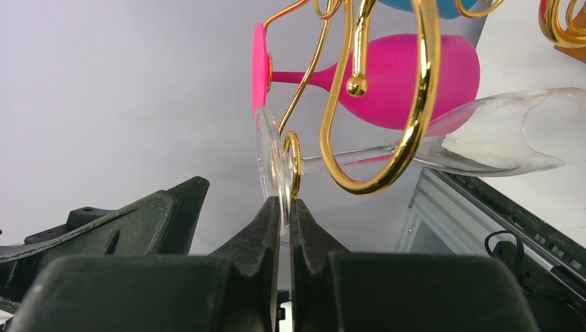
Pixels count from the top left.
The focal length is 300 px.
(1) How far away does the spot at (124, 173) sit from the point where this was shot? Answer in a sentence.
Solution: Looking through the camera, the spot at (124, 173) is about 18.1 in away.
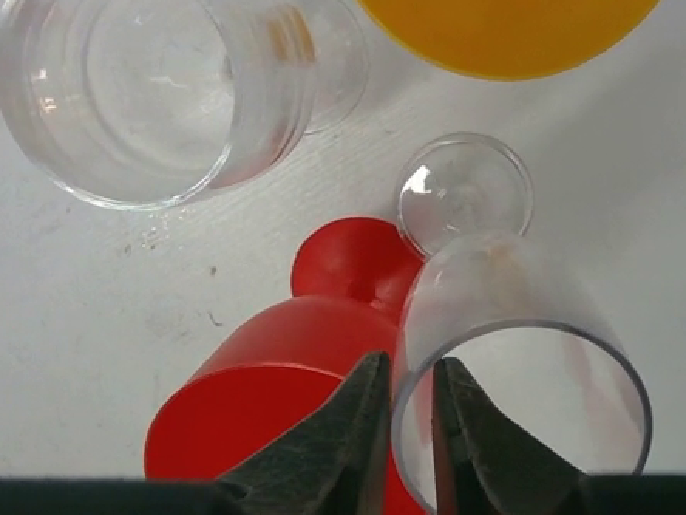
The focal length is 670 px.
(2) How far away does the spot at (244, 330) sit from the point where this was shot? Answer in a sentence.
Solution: Looking through the camera, the spot at (244, 330) is about 8.7 in away.
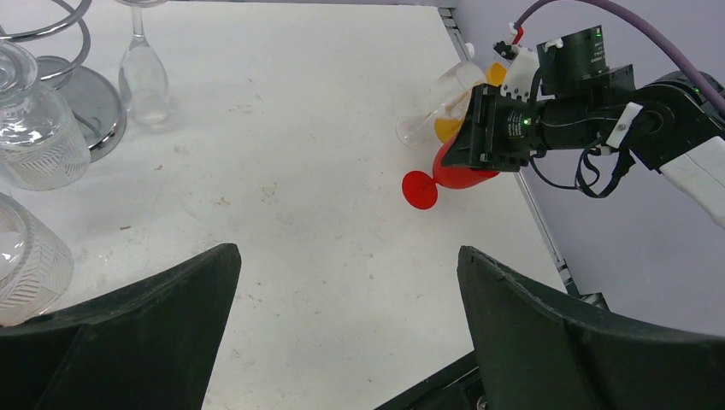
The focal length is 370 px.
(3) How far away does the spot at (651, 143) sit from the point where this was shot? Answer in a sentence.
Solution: Looking through the camera, the spot at (651, 143) is about 12.3 in away.
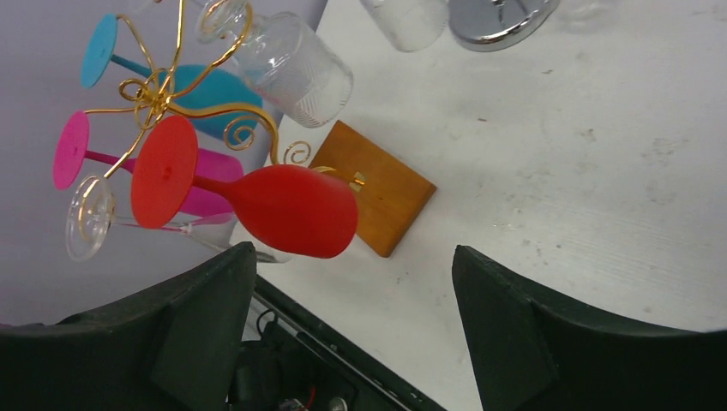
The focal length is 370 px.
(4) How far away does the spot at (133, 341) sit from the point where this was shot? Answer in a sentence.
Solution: Looking through the camera, the spot at (133, 341) is about 2.7 in away.
